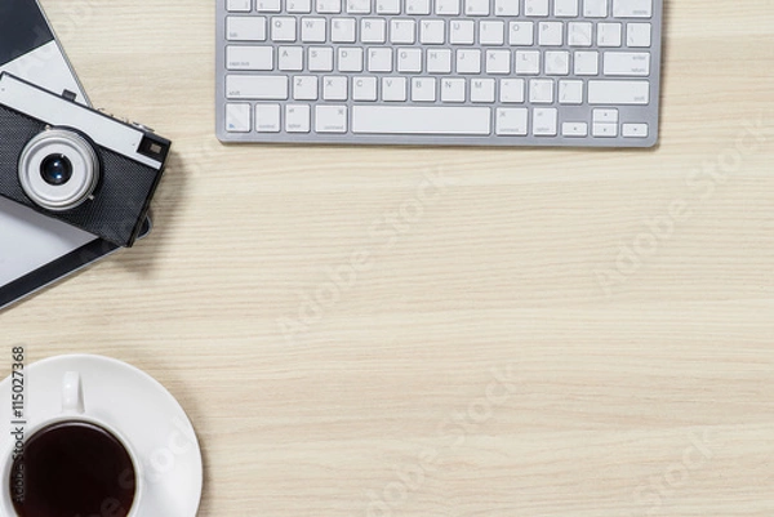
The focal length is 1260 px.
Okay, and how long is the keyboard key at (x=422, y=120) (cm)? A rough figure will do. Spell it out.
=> nine centimetres
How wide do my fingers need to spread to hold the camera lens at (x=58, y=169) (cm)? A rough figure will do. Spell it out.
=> five centimetres
